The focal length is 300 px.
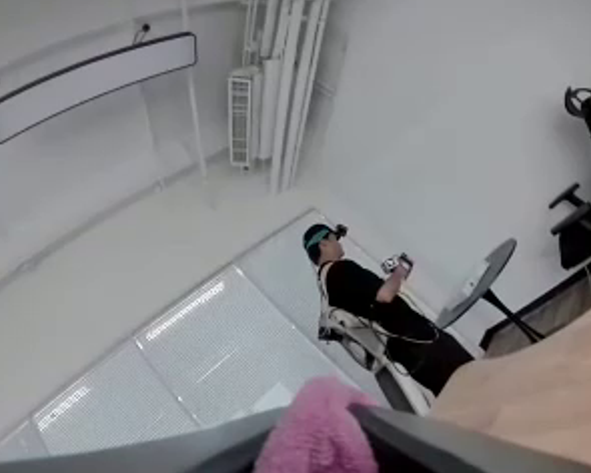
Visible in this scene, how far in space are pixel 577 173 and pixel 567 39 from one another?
2.619 ft

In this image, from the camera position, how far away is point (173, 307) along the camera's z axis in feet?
7.99

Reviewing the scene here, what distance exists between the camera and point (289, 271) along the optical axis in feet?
9.19

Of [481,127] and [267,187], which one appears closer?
[481,127]

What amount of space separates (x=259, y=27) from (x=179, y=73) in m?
0.73

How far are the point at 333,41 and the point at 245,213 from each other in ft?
5.91

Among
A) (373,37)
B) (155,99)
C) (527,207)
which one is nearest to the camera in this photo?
(527,207)

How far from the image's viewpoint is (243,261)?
2795mm

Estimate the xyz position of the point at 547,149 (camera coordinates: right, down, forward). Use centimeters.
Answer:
(153.8, -57.8, 146.8)

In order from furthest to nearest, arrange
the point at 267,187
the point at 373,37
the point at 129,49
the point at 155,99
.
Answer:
the point at 267,187, the point at 155,99, the point at 373,37, the point at 129,49

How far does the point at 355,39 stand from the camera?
7.140 feet

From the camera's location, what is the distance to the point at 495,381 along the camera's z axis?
0.56 m

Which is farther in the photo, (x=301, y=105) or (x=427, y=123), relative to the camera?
(x=301, y=105)

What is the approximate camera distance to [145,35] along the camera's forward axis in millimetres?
1827

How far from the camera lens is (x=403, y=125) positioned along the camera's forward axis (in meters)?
2.23

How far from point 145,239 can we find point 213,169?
3.622ft

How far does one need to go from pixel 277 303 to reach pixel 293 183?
1412 millimetres

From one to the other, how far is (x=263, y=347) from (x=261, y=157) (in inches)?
68.21

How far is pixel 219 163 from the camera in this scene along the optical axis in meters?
3.42

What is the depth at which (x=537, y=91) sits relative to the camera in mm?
1370

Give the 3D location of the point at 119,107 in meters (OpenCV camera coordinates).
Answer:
(-1.369, -0.997, 2.140)

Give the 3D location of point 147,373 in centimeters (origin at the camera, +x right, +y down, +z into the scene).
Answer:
(-116.2, 102.5, 211.0)

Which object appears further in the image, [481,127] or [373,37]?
[373,37]
